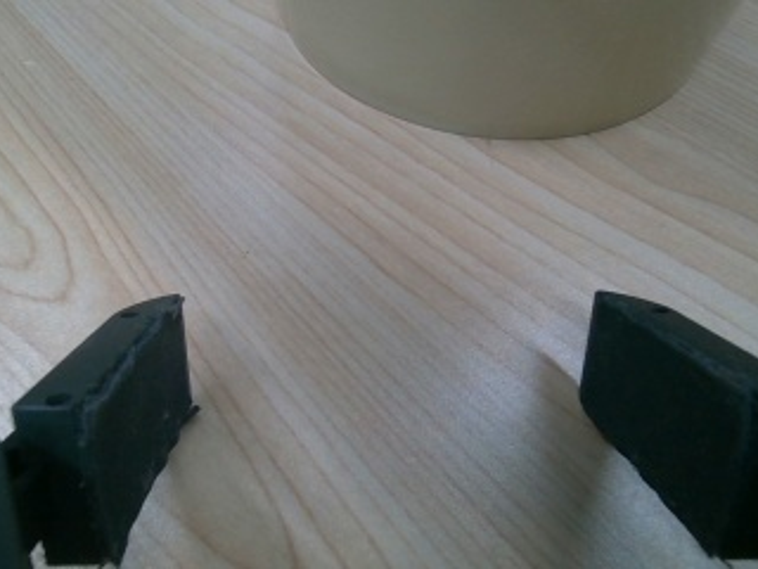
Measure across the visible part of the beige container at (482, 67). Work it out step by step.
Physical size ~ 10.0 cm
Edge pixels: (316, 68), (692, 68)
Size in pixels = 692 - 316 = 376 px
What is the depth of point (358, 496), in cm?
9.3
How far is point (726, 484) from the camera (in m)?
0.062
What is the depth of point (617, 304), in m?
0.082
